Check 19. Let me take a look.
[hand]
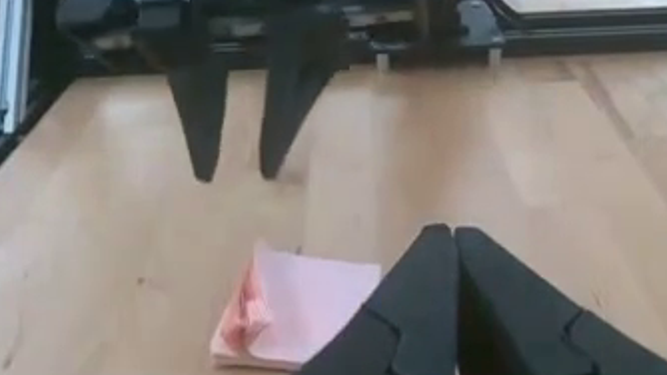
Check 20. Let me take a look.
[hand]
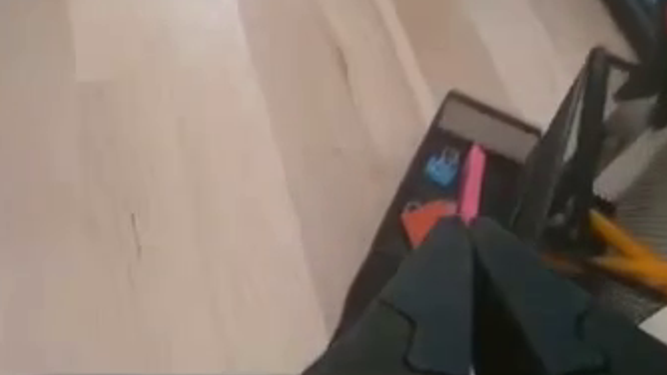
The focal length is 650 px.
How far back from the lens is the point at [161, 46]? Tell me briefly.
Somewhere near 36.3 cm.
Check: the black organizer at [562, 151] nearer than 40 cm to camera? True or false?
true
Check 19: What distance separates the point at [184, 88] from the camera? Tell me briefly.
Around 31.8 cm.
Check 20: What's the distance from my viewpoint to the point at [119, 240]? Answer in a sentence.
I'd estimate 30.5 cm.
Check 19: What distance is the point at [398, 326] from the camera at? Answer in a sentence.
It's about 7.0 cm away.
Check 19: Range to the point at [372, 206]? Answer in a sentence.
It's roughly 42.7 cm from the lens.
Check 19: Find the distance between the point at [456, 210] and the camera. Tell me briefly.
41.5 cm or so.
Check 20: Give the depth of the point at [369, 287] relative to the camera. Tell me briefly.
Roughly 27.8 cm.
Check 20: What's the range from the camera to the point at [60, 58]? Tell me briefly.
Around 35.3 cm.
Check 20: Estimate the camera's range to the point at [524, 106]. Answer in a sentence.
That's 36.8 cm.
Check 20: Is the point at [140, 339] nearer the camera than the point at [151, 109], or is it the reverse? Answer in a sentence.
The point at [140, 339] is closer.
